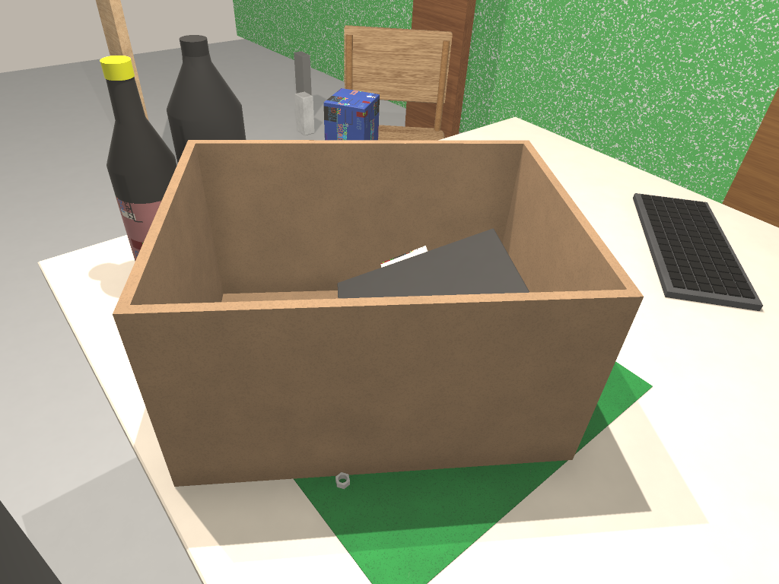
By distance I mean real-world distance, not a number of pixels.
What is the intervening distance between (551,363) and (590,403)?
76mm

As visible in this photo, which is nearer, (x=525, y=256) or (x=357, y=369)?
(x=357, y=369)

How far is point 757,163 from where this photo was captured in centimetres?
160.6

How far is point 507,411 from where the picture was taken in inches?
19.90

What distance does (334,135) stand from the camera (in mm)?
822

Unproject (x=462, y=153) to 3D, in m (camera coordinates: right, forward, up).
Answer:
(0.088, 0.655, 0.166)

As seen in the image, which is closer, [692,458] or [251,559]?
[251,559]

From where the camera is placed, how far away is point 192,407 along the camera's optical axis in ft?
1.50

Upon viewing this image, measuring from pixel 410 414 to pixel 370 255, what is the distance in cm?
29.2

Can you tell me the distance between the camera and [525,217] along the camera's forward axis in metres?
0.66

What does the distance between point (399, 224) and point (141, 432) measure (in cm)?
38.4

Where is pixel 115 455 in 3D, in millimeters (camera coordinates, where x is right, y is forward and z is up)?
(-785, 1564, -467)

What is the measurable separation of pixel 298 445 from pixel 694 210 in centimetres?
83.2

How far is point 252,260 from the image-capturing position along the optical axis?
719 mm

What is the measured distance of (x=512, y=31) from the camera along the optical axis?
9.726ft

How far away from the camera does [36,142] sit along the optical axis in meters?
3.12

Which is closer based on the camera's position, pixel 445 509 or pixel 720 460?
pixel 445 509
